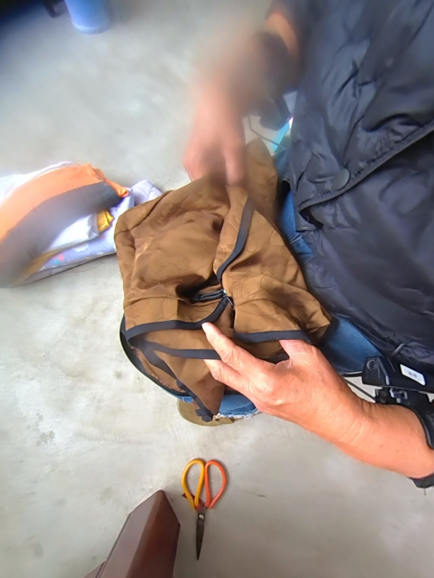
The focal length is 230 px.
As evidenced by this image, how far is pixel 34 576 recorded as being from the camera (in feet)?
1.788

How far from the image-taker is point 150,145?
93.7 centimetres

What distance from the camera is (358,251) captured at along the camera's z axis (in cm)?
17.0

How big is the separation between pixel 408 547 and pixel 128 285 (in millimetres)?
908

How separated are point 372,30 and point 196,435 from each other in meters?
0.744

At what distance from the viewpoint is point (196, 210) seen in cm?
29.6

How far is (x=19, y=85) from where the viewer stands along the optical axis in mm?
767

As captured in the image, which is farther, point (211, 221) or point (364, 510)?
point (364, 510)

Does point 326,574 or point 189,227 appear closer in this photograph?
point 189,227

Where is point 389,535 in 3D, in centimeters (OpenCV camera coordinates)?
(43.0, 61.7, 58.2)

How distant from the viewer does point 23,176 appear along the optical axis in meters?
0.697

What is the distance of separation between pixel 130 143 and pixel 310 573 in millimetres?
1428

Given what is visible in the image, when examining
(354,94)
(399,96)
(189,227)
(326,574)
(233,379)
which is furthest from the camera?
(326,574)

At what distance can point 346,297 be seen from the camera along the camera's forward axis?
0.260 metres

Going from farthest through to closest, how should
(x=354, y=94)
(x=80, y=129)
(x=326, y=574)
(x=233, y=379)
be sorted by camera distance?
(x=80, y=129)
(x=326, y=574)
(x=233, y=379)
(x=354, y=94)

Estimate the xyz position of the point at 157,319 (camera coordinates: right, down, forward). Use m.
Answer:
(-0.065, 0.033, 0.256)

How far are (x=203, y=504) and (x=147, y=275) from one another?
0.634m

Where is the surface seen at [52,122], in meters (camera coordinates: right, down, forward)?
(-0.619, -0.628, 0.877)

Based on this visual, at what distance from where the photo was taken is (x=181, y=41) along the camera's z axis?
105.6cm

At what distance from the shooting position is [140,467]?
605mm

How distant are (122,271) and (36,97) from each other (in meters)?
0.929

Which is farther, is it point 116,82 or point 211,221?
point 116,82

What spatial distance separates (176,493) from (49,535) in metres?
0.314
